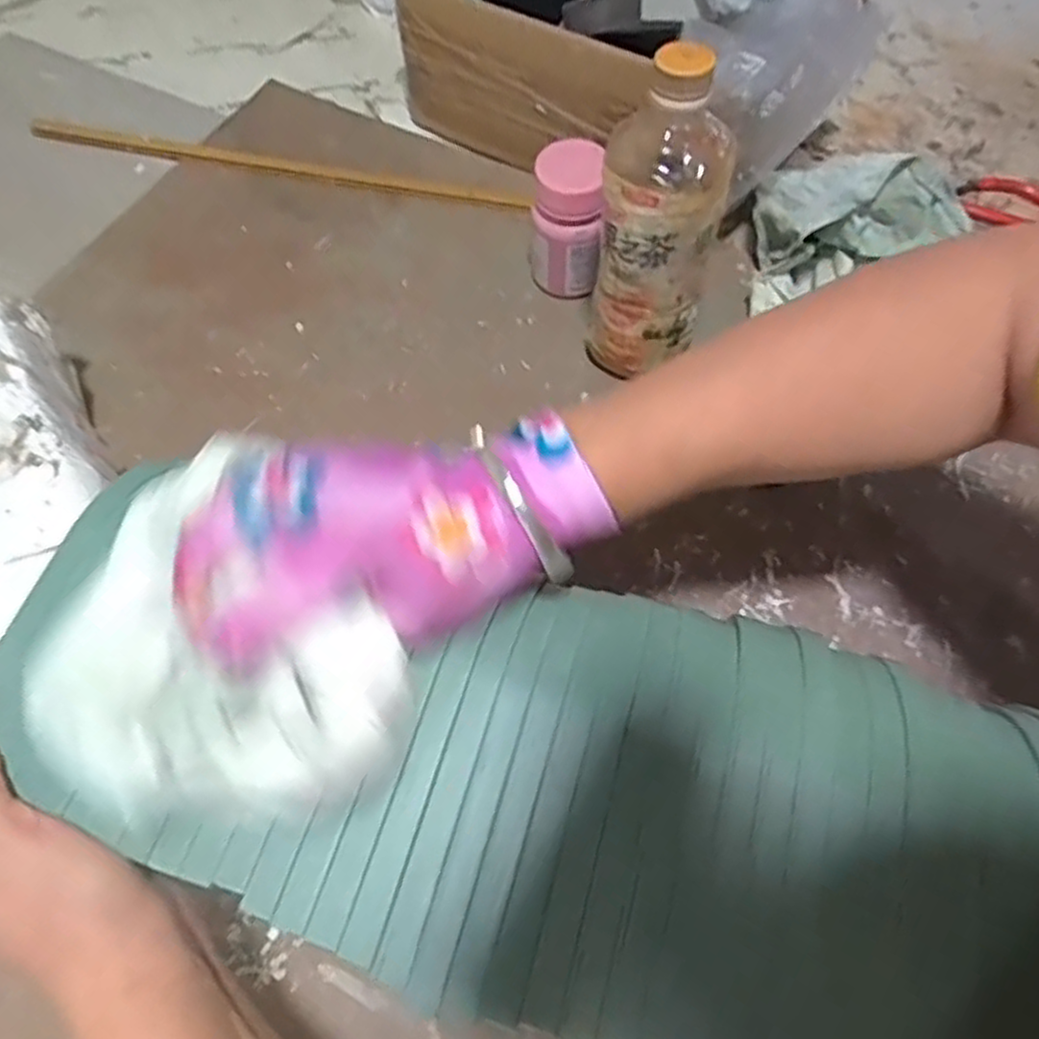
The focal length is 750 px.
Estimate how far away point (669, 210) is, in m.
0.416
